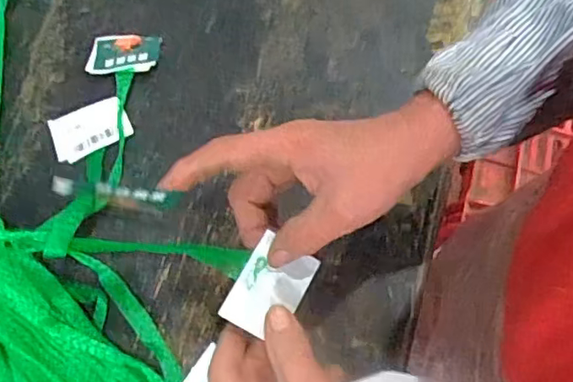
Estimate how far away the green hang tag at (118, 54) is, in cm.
51.3
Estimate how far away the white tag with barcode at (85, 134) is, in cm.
49.5
